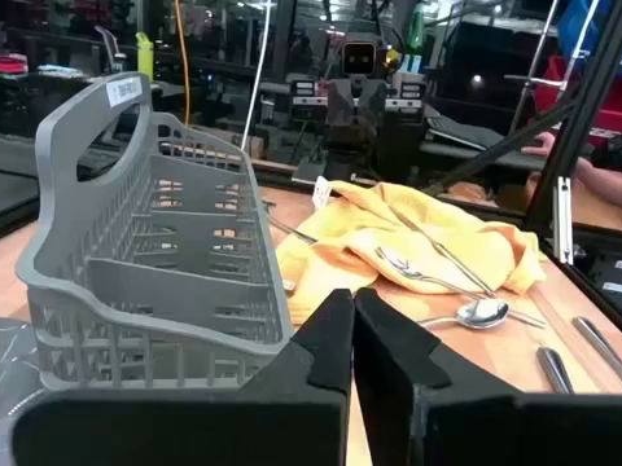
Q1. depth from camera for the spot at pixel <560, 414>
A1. 1.3 inches from the camera.

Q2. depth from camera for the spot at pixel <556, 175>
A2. 29.2 inches from the camera.

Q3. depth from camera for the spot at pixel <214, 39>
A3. 129.0 inches from the camera.

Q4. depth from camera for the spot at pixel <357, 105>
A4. 22.1 inches from the camera.

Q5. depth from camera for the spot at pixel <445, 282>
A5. 20.6 inches from the camera.

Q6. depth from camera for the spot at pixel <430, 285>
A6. 20.3 inches from the camera.

